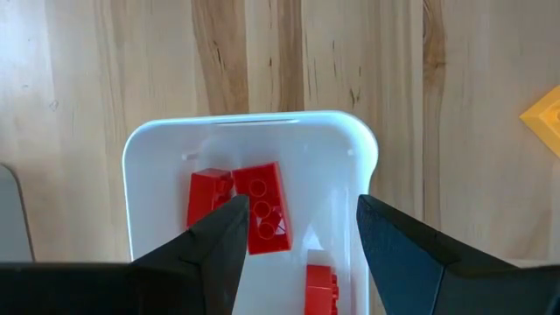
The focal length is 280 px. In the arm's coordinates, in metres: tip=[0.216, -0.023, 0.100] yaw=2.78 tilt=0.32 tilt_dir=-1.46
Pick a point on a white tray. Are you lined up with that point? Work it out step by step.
White tray: pixel (319, 143)
Going straight down, the gripper lands at: (317, 174)
Error right in the image ≈ 0.001 m
Error up in the image ≈ 0.025 m
Image right, in the arm's axes = (cos(yaw), sin(yaw)) = (cos(2.78), sin(2.78)) = (-0.935, 0.354)
Image up, in the arm's axes = (-sin(yaw), cos(yaw)) = (-0.354, -0.935)
Move = error right · image right + error up · image up = 0.001 · (-0.935, 0.354) + 0.025 · (-0.354, -0.935) = (-0.010, -0.023) m
Goal = tip + move = (0.216, -0.023) + (-0.010, -0.023) = (0.206, -0.046) m
Length of the move = √((-0.010)² + (-0.023)²) = 0.025 m
Lined up (within 0.02 m)? 0.025 ≥ 0.02, so no
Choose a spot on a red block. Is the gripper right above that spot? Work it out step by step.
Red block: pixel (257, 179)
Going straight down, the gripper lands at: (317, 174)
Error right in the image ≈ -0.043 m
Error up in the image ≈ -0.002 m
Image right, in the arm's axes = (cos(yaw), sin(yaw)) = (cos(2.78), sin(2.78)) = (-0.935, 0.354)
Image up, in the arm's axes = (-sin(yaw), cos(yaw)) = (-0.354, -0.935)
Move = error right · image right + error up · image up = -0.043 · (-0.935, 0.354) + (-0.002) · (-0.354, -0.935) = (0.041, -0.013) m
Goal = tip + move = (0.216, -0.023) + (0.041, -0.013) = (0.257, -0.036) m
Length of the move = √(0.041² + (-0.013)²) = 0.043 m
Lined up (within 0.02 m)? 0.043 ≥ 0.02, so no
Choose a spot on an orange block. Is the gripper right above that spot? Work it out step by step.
Orange block: pixel (541, 117)
Going straight down, the gripper lands at: (317, 174)
Error right in the image ≈ 0.150 m
Error up in the image ≈ 0.041 m
Image right, in the arm's axes = (cos(yaw), sin(yaw)) = (cos(2.78), sin(2.78)) = (-0.935, 0.354)
Image up, in the arm's axes = (-sin(yaw), cos(yaw)) = (-0.354, -0.935)
Move = error right · image right + error up · image up = 0.150 · (-0.935, 0.354) + 0.041 · (-0.354, -0.935) = (-0.155, 0.015) m
Goal = tip + move = (0.216, -0.023) + (-0.155, 0.015) = (0.061, -0.008) m
Length of the move = √((-0.155)² + 0.015²) = 0.156 m
Lined up (within 0.02 m)? 0.156 ≥ 0.02, so no
